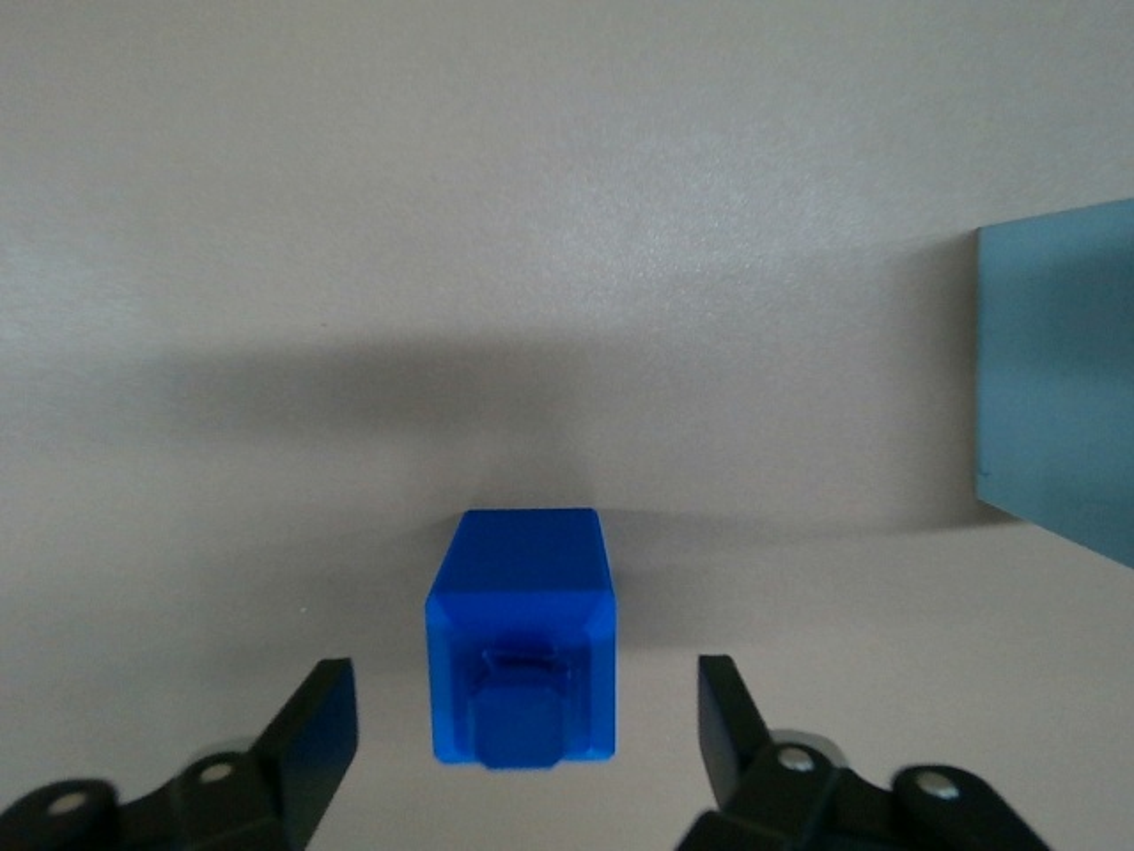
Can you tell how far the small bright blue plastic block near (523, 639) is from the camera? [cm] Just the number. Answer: 16.2
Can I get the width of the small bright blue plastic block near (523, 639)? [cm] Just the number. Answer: 4.5
